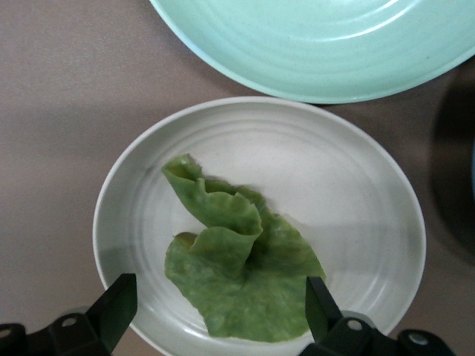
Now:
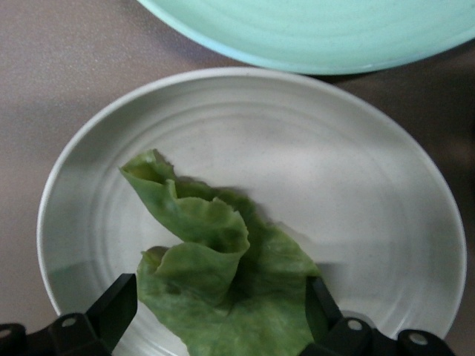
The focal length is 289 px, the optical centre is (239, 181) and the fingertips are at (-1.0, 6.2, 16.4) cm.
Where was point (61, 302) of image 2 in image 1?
[106, 277]
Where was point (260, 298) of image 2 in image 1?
[267, 275]
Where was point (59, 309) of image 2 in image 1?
[106, 283]
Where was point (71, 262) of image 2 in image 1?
[114, 244]
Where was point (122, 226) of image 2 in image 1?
[156, 216]
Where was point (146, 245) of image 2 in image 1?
[175, 231]
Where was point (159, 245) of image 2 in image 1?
[186, 231]
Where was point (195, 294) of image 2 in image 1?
[217, 269]
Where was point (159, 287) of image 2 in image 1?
[184, 266]
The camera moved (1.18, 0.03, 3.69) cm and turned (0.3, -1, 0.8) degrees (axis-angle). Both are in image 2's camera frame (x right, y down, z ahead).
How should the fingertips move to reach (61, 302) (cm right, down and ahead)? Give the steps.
In image 1: (106, 277)
Lens distortion: small
With the camera's turn undone = (106, 277) rotated by (-0.3, 1, -0.8) degrees = (113, 280)
Disparity in x = 113 - 61 = 52 px
Pixels from centre = 113 - 239 = -126 px
Depth = (focal length · move right - pixels from centre · move ahead) / disparity = (289 · 1.18 - (-126) · 3.69) / 52 = (341.02 - (-464.94)) / 52 = 805.96 / 52 = 15.5 cm
Right of the camera ≈ -9.7 cm
Down from the camera ≈ 6.6 cm
Offset = (right, down, depth) - fingertips = (-9.7, 6.6, 15.5) - (-1.0, 6.2, 16.4) = (-8.7, 0.4, -0.9) cm
Between the fingers? no
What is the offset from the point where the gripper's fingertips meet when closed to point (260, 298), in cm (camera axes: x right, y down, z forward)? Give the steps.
In image 1: (267, 275)
Lens distortion: small
With the camera's turn undone = (267, 275) rotated by (-0.3, 1, -0.8) degrees = (273, 276)
Disparity in y = 276 - 298 = -22 px
Pixels from centre = 276 - 181 = 95 px
Depth = (focal length · move down - pixels from centre · move ahead) / disparity = (289 · 0.03 - 95 · 3.69) / (-22) = (8.67 - 350.55) / (-22) = -341.88 / (-22) = 15.5 cm
Right of the camera = (x - centre x) · depth / focal length = (260 - 239) · 15.5 / 289 = 1.1 cm
Down from the camera = (y - centre y) · depth / focal length = (298 - 181) · 15.5 / 289 = 6.3 cm
Offset = (right, down, depth) - fingertips = (1.1, 6.3, 15.5) - (-1.0, 6.2, 16.4) = (2.1, 0.1, -0.9) cm
Between the fingers? maybe
